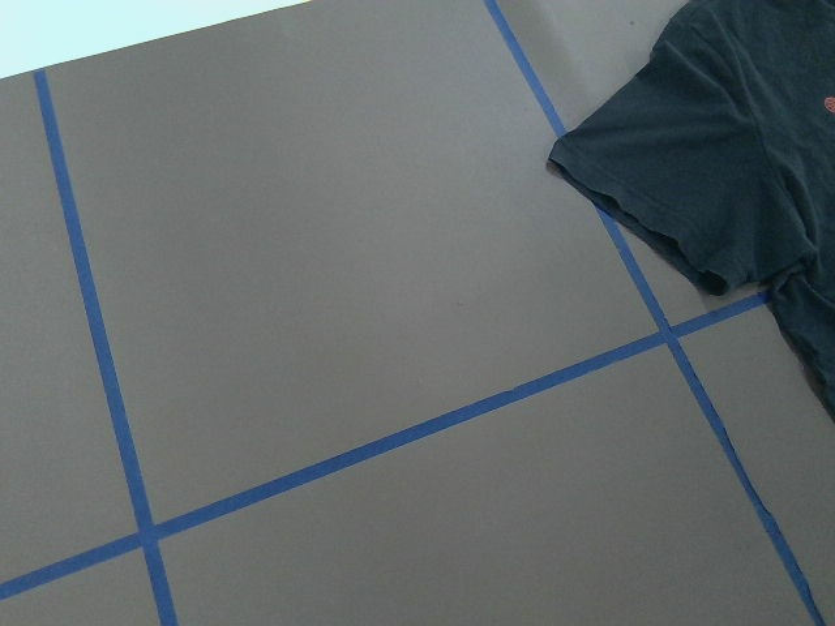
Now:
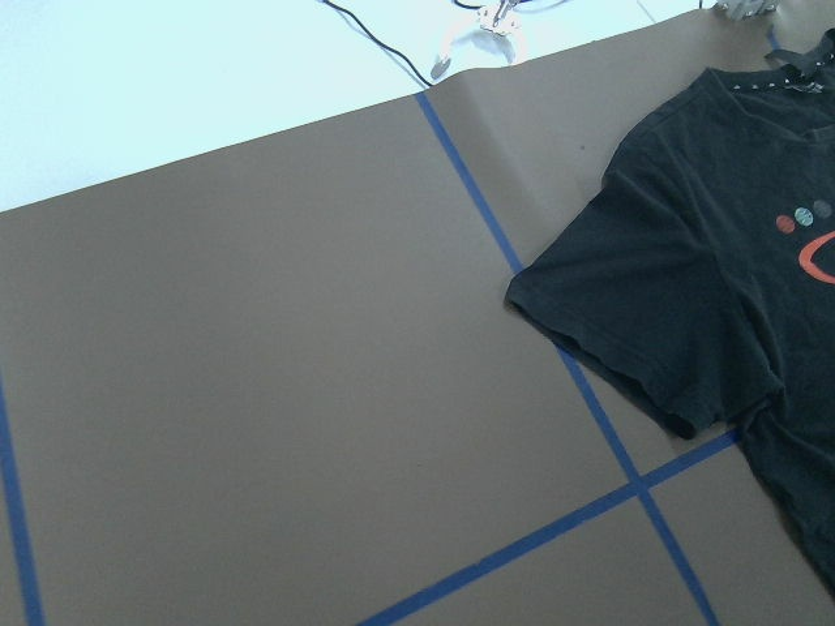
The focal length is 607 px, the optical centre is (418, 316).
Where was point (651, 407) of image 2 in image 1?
[685, 266]
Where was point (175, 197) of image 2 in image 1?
[234, 52]
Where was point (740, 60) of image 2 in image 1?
out of view
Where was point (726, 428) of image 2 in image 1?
[757, 289]
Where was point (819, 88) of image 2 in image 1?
out of view
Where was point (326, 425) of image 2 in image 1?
[374, 264]
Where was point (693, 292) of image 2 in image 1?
[734, 162]
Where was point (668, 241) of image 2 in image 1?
[713, 113]
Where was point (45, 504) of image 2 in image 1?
[116, 316]
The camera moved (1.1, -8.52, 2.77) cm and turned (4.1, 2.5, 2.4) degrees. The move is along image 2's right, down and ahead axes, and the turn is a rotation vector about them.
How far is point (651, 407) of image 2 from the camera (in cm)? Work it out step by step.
In image 1: (685, 266)
Lens distortion: small
With the camera's turn undone = (685, 266) rotated by (-4.1, -2.5, -2.4) degrees = (652, 300)
Shift in y = 300 - 407 = -107 px
Pixels from centre = 300 - 316 = -16 px
Depth = (focal length * move down - pixels from centre * move ahead) / shift = (607 * (-8.52) - (-16) * 2.77) / (-107) = (-5171.64 - (-44.32)) / (-107) = -5127.32 / (-107) = 47.9 cm
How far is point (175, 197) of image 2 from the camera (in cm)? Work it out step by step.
In image 1: (234, 52)
Lens distortion: small
With the camera's turn undone = (234, 52) rotated by (-4.1, -2.5, -2.4) degrees = (200, 107)
Shift in y = 107 - 197 = -90 px
Pixels from centre = 107 - 316 = -209 px
Depth = (focal length * move down - pixels from centre * move ahead) / shift = (607 * (-8.52) - (-209) * 2.77) / (-90) = (-5171.64 - (-578.93)) / (-90) = -4592.71 / (-90) = 51.0 cm
